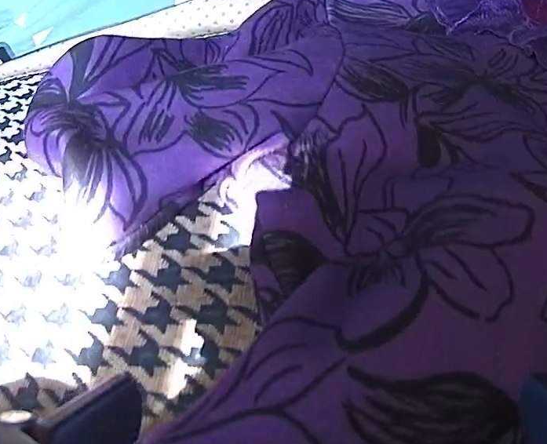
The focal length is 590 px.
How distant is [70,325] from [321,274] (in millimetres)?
117

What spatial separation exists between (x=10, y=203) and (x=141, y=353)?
0.509ft

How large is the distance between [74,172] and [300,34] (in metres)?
0.167

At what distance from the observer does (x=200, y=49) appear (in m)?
0.314

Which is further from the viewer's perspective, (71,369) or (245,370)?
(71,369)

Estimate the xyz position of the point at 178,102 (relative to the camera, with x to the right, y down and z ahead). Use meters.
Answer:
(-0.044, -0.055, 0.265)

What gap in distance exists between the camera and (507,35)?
1.050ft

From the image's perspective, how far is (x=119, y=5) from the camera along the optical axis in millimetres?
448

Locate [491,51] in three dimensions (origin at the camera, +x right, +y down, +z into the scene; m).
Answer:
(0.123, -0.099, 0.310)

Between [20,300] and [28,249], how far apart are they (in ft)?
0.116

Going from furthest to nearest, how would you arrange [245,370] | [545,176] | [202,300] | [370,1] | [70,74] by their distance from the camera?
[370,1] → [70,74] → [202,300] → [545,176] → [245,370]

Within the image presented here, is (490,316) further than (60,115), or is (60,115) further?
(60,115)

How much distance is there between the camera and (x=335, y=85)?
28.4 centimetres

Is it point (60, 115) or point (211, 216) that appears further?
point (211, 216)

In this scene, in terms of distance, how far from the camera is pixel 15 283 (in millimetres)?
266

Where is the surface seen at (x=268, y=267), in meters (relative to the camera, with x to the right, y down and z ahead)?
(-0.002, 0.017, 0.226)

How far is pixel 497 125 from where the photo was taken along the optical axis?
0.806ft

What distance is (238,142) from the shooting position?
0.259 meters

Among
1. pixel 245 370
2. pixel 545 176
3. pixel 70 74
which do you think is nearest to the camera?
pixel 245 370

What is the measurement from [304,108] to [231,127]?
38mm

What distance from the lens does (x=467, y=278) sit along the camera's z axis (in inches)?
7.06

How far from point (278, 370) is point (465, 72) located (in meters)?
0.204

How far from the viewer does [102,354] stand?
0.732ft
